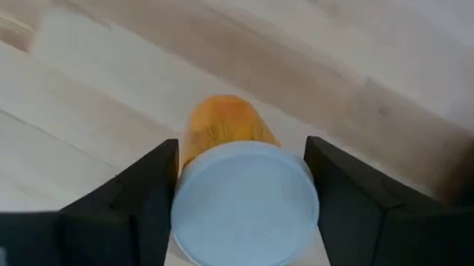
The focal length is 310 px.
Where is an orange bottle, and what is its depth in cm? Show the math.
Pixel: (238, 183)
Opposite edges: (178, 181), (312, 181)
Size in the image = 312 - 178 = 134 px
Physical size ≈ 3.6 cm
Distance from the camera = focal length × physical size / size in the image = 310 × 3.6 / 134 = 8.3 cm
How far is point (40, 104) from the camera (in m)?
0.204
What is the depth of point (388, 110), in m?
0.187
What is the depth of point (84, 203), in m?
0.062
